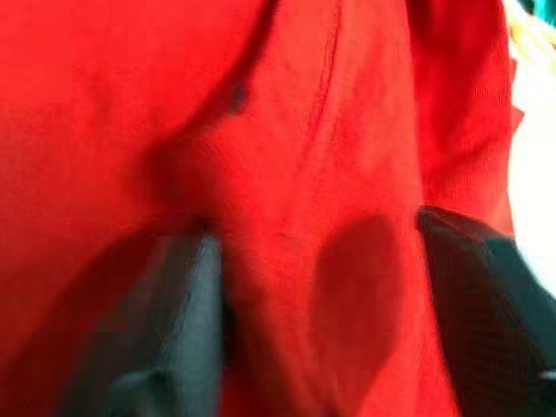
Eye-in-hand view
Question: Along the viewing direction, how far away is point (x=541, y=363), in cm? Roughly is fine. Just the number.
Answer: 6

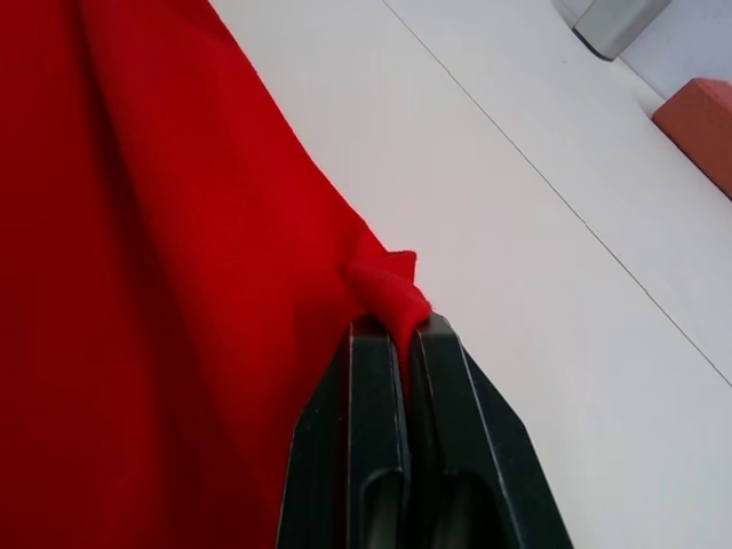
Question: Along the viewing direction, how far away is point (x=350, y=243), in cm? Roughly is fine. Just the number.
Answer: 14

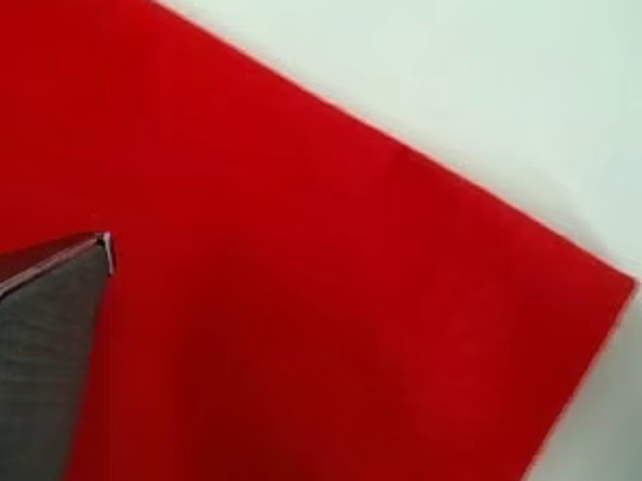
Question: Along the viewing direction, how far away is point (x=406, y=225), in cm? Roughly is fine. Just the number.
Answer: 11

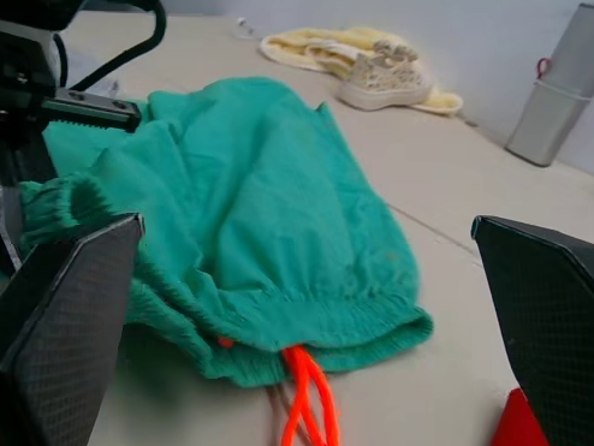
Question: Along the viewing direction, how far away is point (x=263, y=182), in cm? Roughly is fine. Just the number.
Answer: 27

